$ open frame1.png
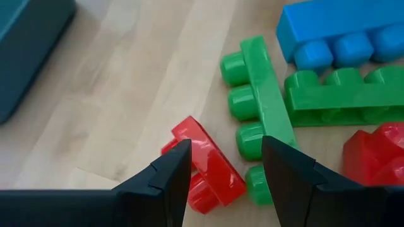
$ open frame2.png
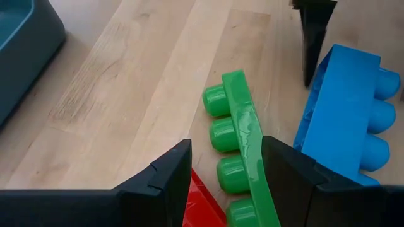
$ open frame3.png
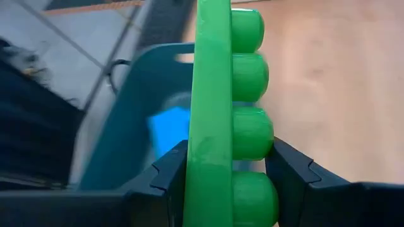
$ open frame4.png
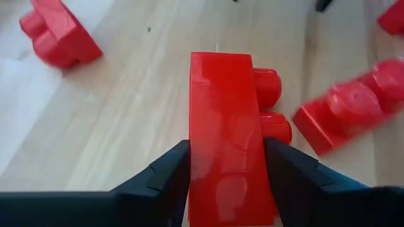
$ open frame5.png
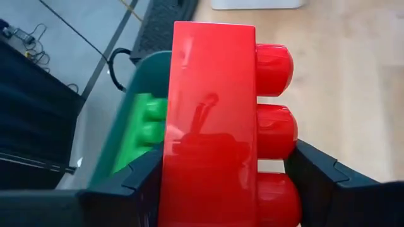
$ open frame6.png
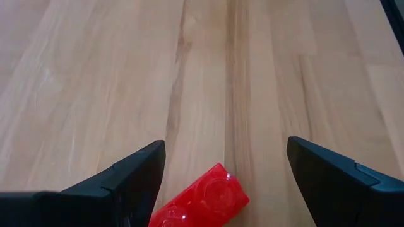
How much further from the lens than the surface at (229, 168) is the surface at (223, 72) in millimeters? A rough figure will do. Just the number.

35

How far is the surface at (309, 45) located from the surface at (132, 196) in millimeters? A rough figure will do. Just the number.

212

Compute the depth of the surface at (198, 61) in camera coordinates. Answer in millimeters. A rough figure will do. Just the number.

188

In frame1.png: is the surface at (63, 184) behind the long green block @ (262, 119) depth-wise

yes

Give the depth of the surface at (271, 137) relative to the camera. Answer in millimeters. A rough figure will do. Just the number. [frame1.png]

102

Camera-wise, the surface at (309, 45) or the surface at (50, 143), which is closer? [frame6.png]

surface at (50, 143)

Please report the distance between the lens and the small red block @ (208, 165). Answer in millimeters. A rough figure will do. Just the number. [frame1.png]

132

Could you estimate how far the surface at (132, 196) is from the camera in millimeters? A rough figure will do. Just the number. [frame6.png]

71

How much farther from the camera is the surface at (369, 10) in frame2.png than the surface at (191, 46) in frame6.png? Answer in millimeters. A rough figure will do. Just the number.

31

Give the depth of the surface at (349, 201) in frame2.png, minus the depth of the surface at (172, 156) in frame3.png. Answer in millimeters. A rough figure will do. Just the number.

-36

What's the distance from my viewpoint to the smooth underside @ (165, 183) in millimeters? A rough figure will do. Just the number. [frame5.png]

77

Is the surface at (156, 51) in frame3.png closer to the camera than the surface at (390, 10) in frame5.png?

yes

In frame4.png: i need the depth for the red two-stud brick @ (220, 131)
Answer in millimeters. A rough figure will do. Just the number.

98

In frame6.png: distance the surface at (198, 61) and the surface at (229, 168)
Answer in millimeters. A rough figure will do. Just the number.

99

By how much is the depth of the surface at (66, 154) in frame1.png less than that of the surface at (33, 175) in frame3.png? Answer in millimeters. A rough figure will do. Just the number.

884

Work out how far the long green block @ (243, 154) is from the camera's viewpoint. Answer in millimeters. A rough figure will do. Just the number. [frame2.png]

140

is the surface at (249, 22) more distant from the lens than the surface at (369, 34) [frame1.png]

yes

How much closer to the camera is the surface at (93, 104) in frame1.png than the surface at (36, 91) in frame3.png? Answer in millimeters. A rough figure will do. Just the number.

1001

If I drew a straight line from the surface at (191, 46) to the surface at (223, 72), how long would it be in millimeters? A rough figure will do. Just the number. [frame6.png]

41

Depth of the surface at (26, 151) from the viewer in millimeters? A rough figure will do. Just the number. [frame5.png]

1089

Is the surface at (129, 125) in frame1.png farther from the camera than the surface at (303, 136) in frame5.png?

no

